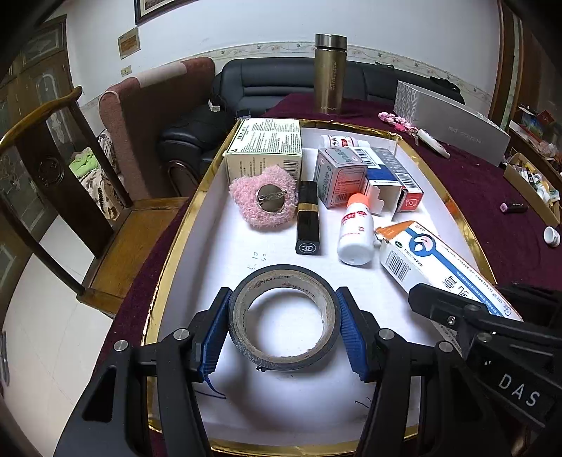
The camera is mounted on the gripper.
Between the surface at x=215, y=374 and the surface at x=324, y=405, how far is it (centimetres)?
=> Around 6.6 cm.
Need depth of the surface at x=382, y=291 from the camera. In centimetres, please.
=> Around 14.1 cm.
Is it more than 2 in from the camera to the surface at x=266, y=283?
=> Yes.
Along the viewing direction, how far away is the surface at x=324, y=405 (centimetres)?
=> Around 9.4 cm.
